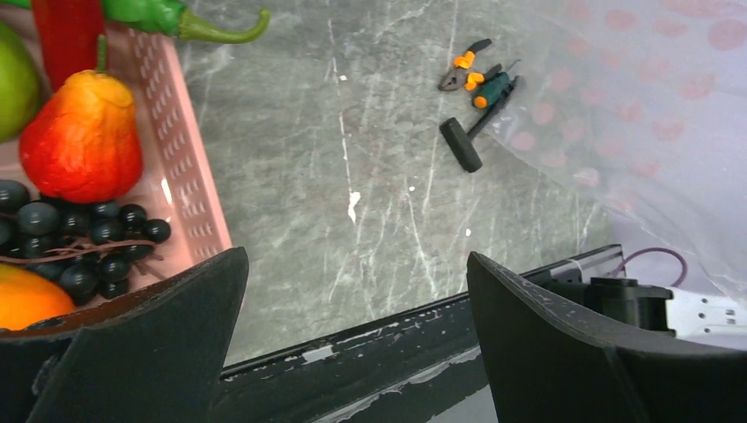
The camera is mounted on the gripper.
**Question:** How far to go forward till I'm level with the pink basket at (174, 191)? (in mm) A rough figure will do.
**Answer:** 109 mm

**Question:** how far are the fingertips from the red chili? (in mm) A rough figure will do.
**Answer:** 189 mm

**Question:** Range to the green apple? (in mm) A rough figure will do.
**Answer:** 199 mm

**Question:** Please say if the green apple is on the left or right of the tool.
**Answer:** Left

